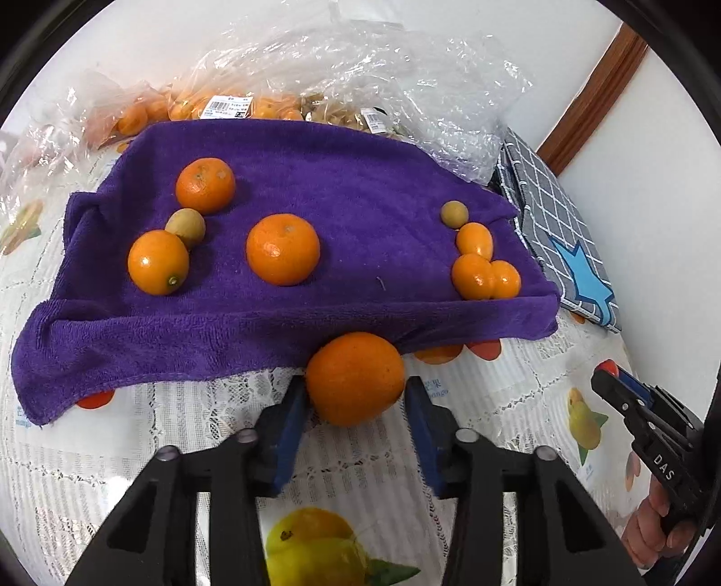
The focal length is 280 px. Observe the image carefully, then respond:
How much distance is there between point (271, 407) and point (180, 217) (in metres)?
0.116

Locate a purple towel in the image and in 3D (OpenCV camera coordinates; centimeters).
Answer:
[315, 189], at (-3.3, -9.9, 20.6)

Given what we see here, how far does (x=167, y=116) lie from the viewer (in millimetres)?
214

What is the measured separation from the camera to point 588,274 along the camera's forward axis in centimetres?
29.6

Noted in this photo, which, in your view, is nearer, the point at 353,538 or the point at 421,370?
the point at 353,538

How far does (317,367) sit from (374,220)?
13.9 centimetres

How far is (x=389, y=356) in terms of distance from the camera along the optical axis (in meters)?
0.108

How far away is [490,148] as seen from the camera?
0.822 feet

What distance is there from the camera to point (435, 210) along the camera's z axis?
0.797 ft

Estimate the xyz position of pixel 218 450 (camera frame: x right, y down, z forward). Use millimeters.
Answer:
(-40, 40, 67)

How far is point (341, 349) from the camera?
106 mm

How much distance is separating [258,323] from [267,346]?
0.037 feet

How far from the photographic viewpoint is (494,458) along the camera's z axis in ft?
0.211

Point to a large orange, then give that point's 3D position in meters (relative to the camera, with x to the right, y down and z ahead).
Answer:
(355,378), at (0.000, 0.024, 0.100)

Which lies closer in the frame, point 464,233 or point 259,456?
point 259,456

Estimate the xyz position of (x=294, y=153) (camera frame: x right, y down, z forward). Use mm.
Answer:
(-57, -148, 222)

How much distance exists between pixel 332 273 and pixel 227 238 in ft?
0.229

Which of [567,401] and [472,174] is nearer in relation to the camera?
[567,401]

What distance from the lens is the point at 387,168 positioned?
0.258 metres
